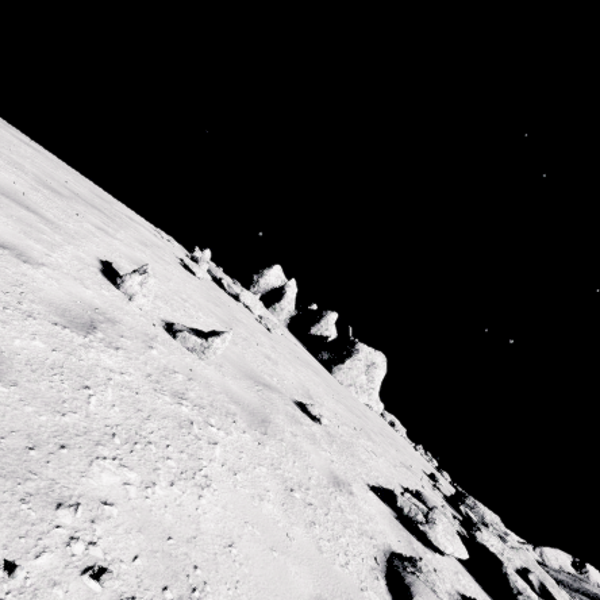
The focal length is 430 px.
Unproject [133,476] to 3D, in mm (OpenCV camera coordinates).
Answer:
(-902, 947, 2339)

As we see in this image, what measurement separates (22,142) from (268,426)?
10127 millimetres

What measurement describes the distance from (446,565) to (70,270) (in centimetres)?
553

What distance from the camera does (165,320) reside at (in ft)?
18.7

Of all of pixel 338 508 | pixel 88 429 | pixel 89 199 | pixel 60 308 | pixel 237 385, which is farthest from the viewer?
pixel 89 199

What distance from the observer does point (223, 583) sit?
7.02ft

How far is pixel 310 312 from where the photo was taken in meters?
27.0

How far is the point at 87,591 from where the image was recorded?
5.16ft

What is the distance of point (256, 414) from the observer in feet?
16.4

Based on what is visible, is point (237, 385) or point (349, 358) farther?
point (349, 358)

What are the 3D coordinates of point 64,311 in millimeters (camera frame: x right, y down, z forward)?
(-1979, 96, 3566)

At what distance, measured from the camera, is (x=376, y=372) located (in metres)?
21.2

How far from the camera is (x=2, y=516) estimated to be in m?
1.57

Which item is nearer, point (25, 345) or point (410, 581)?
point (25, 345)

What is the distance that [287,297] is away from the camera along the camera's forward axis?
25.1m

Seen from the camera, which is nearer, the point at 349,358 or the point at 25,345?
the point at 25,345

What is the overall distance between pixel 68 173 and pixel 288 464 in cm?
1079

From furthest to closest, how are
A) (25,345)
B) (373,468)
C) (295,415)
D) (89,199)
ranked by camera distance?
1. (89,199)
2. (373,468)
3. (295,415)
4. (25,345)

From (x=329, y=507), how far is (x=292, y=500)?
64 centimetres

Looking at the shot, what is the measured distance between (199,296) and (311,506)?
656 centimetres

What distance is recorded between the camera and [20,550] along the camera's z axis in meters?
1.52

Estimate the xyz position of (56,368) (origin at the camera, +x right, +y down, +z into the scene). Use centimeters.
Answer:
(-155, 43, 271)

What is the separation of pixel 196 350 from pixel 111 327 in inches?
53.4
